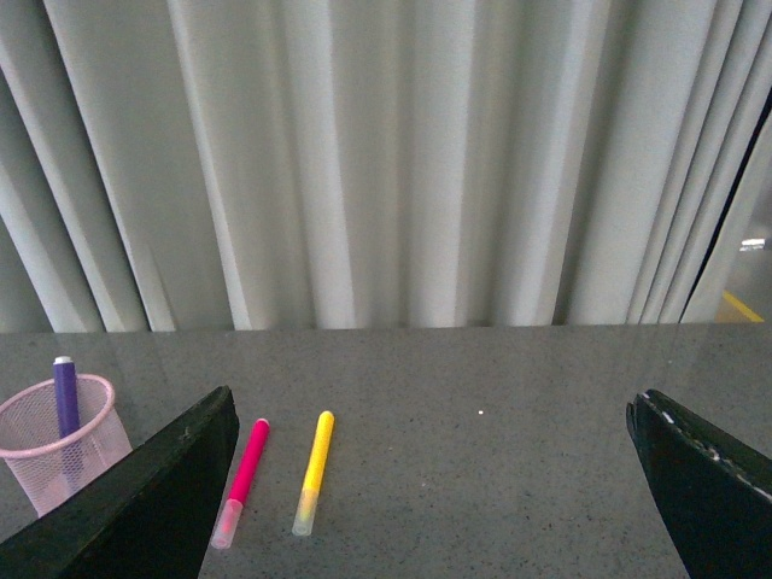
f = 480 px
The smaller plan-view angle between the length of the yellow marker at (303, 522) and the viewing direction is 4 deg.
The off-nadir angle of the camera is 63 deg.
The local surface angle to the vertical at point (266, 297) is 3 deg.
